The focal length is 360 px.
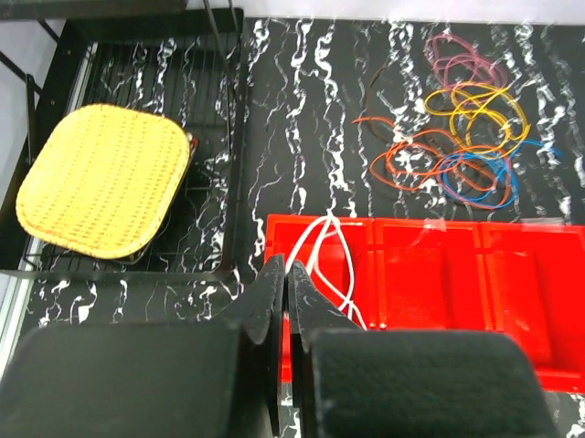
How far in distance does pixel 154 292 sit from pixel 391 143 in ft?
1.28

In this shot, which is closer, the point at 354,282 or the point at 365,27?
the point at 354,282

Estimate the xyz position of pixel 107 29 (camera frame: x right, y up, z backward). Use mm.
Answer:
(-301, 312, -568)

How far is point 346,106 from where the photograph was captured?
0.55 metres

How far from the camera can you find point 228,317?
0.279 feet

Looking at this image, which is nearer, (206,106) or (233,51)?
(206,106)

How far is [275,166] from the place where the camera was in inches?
20.21

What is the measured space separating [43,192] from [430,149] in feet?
1.74

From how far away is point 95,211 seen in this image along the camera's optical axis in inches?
17.48

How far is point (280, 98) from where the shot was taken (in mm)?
554

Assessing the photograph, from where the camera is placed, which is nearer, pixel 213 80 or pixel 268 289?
pixel 268 289

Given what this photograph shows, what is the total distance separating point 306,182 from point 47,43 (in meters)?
0.42

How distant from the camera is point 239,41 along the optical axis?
1.877 ft

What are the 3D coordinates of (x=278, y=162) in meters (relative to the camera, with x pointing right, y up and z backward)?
(-0.022, 0.086, -0.516)

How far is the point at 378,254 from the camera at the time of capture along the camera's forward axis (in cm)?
38.8

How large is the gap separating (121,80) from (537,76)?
674 mm

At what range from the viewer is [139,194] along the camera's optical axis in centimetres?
44.8
